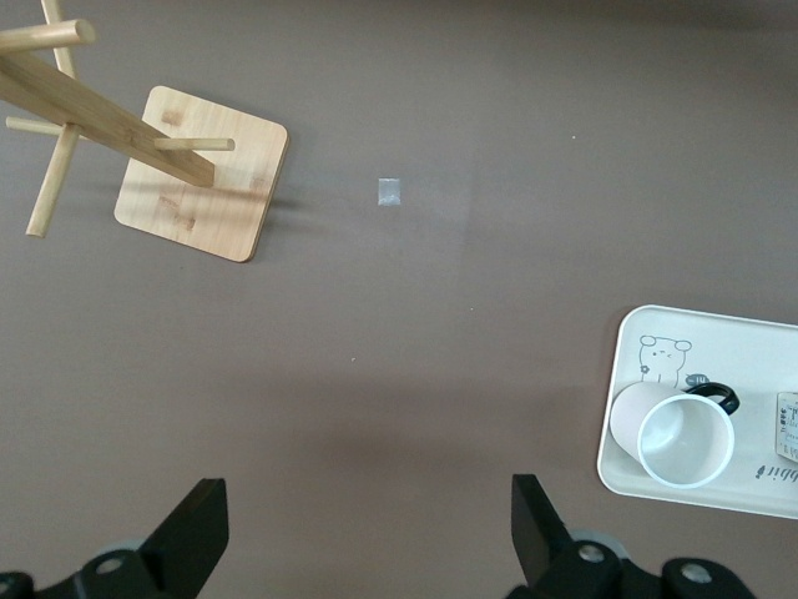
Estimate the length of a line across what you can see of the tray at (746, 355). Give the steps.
True size ~ 22.0 cm
Opposite edges: (695, 504), (722, 315)
Size in the image = sqrt((722 - 695)**2 + (504 - 315)**2) = 191 px
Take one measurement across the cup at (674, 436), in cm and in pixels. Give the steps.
True size ~ 9.7 cm
Opposite edges: (674, 389), (674, 487)
Size in the image = 487 - 389 = 98 px
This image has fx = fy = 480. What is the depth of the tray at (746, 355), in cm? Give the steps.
Depth = focal length * true size / size in the image = 480 * 22.0 / 191 = 55.3 cm
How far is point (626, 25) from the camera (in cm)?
53.6
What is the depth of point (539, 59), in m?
0.54
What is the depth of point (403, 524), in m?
0.56
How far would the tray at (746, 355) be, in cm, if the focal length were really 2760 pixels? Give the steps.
Depth = focal length * true size / size in the image = 2760 * 22.0 / 191 = 317.9 cm
